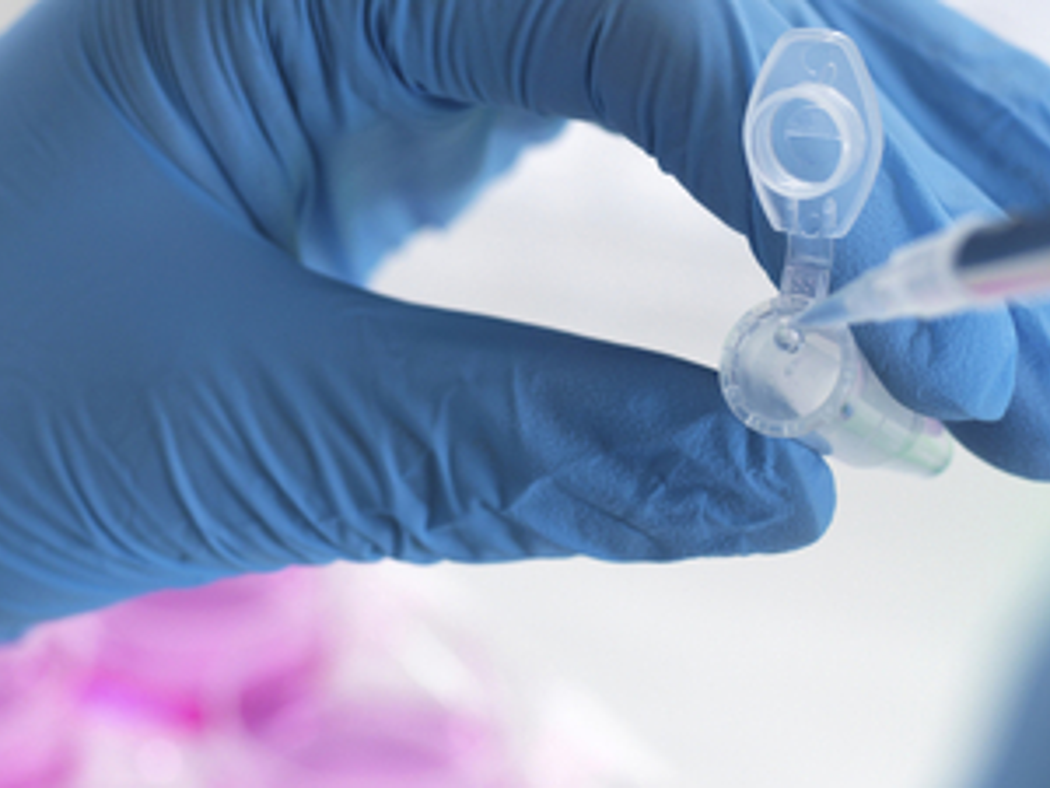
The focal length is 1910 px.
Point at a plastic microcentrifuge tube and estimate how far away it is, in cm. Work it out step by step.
Pixel: (813, 215)
Endpoints: (799, 29), (834, 457)
Apparent size = √((834 − 799)² + (457 − 29)²) = 429 px
Actual size ≈ 4.6 cm
Depth = focal length × actual size / apparent size = 1910 × 4.6 / 429 = 20.5 cm
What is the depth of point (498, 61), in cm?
22.9
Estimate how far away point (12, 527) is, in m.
0.25
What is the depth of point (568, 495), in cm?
23.5
